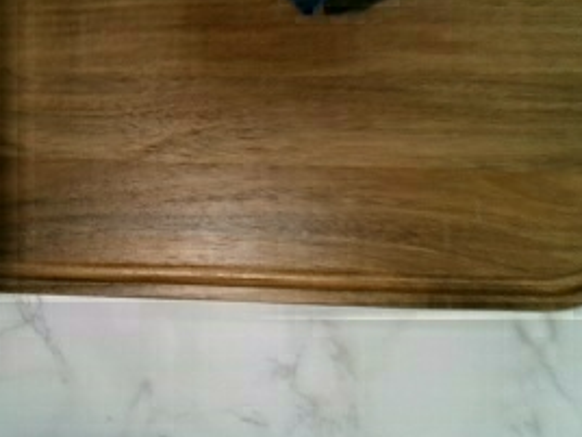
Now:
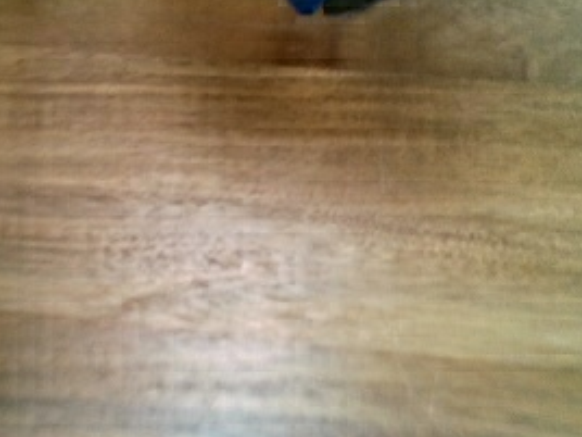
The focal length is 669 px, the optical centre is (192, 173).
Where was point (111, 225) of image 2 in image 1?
[132, 97]
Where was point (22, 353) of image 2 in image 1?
[79, 185]
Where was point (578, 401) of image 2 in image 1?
[441, 189]
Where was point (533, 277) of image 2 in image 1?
[410, 112]
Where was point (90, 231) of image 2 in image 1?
[118, 102]
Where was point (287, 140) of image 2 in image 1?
[247, 32]
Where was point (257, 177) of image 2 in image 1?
[228, 58]
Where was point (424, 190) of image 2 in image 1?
[339, 60]
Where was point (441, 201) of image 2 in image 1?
[350, 66]
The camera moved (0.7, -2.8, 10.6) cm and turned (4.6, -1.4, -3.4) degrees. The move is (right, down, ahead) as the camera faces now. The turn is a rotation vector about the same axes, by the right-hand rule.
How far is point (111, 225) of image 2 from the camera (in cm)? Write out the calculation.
In image 1: (132, 97)
Lens distortion: small
With the camera's turn undone = (132, 97) rotated by (-4.6, 1.4, 3.4) degrees = (152, 148)
Parallax in y = 148 − 225 = -77 px
Pixels from centre = 148 − 173 = -25 px
Depth = (focal length × move down − pixels from centre × move ahead) / parallax = (669 × (-2.8) − (-25) × 10.6) / (-77) = (-1873.2 − (-265)) / (-77) = -1608.2 / (-77) = 20.9 cm
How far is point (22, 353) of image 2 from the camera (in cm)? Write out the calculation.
In image 1: (79, 185)
Lens distortion: small
With the camera's turn undone = (79, 185) rotated by (-4.6, 1.4, 3.4) degrees = (93, 232)
Parallax in y = 232 − 353 = -121 px
Pixels from centre = 232 − 173 = 59 px
Depth = (focal length × move down − pixels from centre × move ahead) / parallax = (669 × (-2.8) − 59 × 10.6) / (-121) = (-1873.2 − 625.4) / (-121) = -2498.6 / (-121) = 20.6 cm
